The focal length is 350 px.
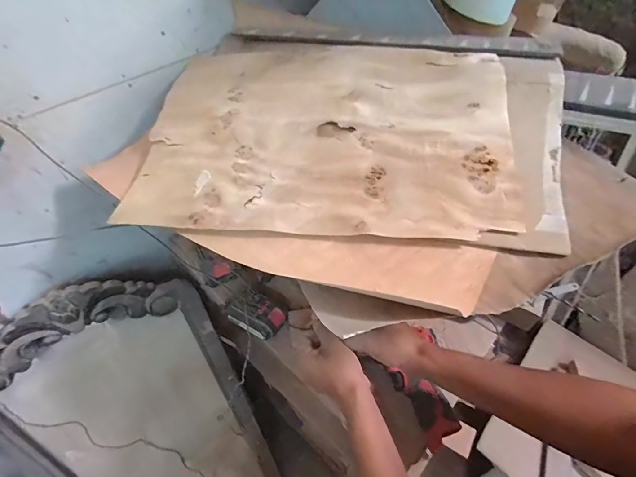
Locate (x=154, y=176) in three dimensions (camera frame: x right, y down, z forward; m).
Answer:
(-0.232, -0.088, 0.494)

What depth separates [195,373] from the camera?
143.9 cm

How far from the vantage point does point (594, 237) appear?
0.34 metres

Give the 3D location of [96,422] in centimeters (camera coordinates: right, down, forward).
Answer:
(-60.9, 50.6, 95.6)

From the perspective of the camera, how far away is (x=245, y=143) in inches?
18.97

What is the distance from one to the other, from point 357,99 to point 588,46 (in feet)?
1.38

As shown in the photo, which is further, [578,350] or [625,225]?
[578,350]

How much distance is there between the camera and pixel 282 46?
1.883ft

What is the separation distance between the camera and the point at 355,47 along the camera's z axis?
1.770 ft

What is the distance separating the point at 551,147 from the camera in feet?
1.33

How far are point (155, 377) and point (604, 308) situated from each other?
5.193 feet

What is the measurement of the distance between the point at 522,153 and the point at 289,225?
28.3cm

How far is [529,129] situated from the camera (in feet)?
1.37

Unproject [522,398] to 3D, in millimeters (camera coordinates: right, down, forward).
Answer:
(226, 177, 384)

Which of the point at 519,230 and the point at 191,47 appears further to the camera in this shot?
the point at 191,47

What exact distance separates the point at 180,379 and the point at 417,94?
4.425ft

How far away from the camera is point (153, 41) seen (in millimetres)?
546

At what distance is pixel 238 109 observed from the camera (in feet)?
1.69

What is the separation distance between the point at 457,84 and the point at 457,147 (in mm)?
105

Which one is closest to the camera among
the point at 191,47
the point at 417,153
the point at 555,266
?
the point at 555,266

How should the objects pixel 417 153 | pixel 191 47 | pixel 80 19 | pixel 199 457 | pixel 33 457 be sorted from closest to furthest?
pixel 417 153
pixel 80 19
pixel 191 47
pixel 33 457
pixel 199 457

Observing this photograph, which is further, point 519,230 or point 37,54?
point 37,54

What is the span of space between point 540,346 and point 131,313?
1.24m
